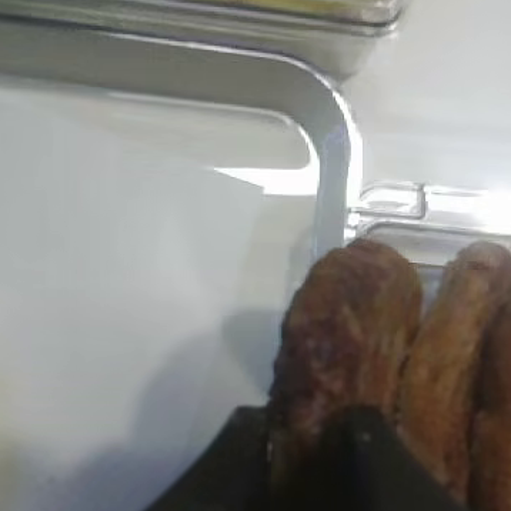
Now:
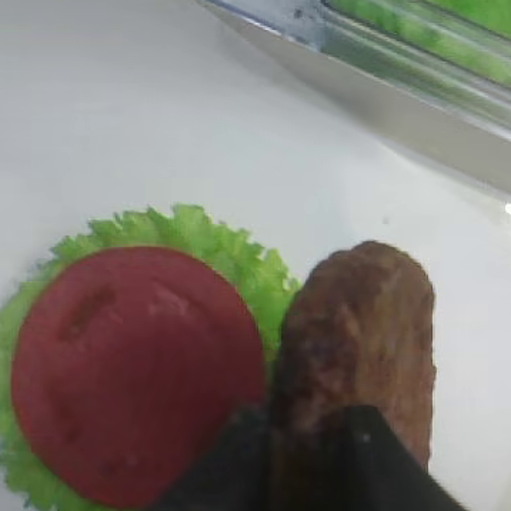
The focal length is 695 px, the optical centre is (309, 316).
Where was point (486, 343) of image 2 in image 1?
[134, 278]
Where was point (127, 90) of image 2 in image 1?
out of view
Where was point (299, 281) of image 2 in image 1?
out of view
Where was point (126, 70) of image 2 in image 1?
out of view
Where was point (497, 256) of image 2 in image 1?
[123, 170]
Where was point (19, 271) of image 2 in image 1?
out of view
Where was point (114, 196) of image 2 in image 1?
out of view
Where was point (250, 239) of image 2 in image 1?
out of view
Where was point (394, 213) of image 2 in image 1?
out of view
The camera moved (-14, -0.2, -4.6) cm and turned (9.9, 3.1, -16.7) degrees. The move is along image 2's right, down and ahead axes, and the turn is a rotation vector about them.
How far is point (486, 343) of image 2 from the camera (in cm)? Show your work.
Same point in image 1: (134, 278)
Lens distortion: small
With the camera's turn undone = (134, 278) rotated by (-9.9, -3.1, 16.7) degrees = (95, 342)
Disparity in x = 95 − 486 = -391 px
Pixels from centre = 95 − 309 = -214 px
Depth = (focal length × move right − pixels from centre × move ahead) ÷ disparity = (695 × (-14) − (-214) × (-4.6)) ÷ (-391) = (-9730 − 984.4) ÷ (-391) = -10714.4 ÷ (-391) = 27.4 cm
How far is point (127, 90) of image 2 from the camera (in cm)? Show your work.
Same point in image 1: out of view, so can't triangulate
Estimated depth ≈ 26.9 cm
